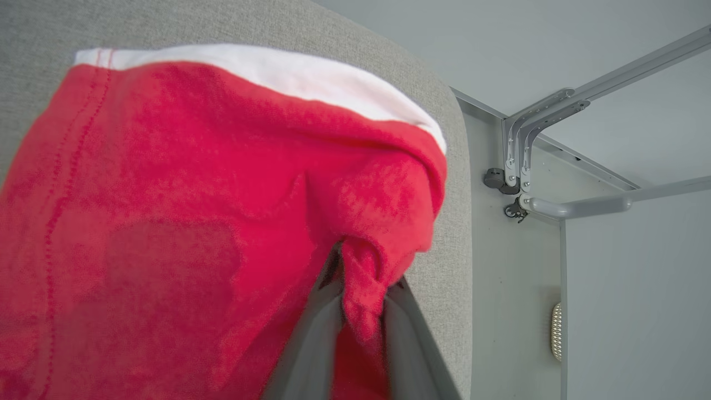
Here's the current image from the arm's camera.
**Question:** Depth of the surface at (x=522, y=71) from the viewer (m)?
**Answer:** About 0.647 m.

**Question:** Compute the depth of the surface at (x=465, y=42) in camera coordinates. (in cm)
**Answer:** Looks like 57.0 cm.

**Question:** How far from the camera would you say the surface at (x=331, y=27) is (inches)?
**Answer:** It's 9.0 in away.

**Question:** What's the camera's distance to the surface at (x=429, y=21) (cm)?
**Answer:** I'd say 52.3 cm.

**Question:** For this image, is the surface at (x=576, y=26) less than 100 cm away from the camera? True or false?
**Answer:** true

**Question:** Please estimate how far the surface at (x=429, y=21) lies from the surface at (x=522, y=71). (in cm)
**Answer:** Around 28.9 cm, point to point.

